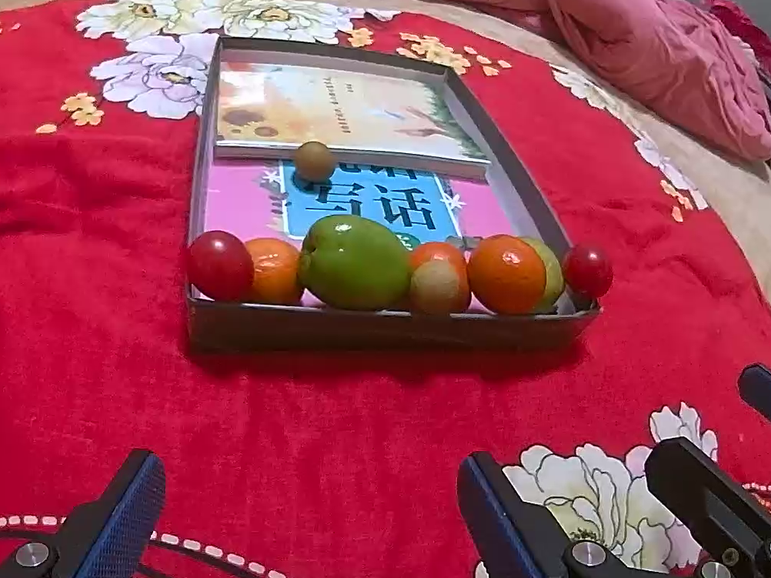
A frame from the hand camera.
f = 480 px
[request] Would pushing the small brown round fruit at column 315, row 161 toward the small red tomato at column 588, row 271 send it rightward in this image?
[reply] yes
[request] Suppose a coordinate system puts the small red tomato at column 588, row 271 at a lower x than the small brown round fruit at column 315, row 161. Toward which image side, left or right, does x increase?
[reply] left
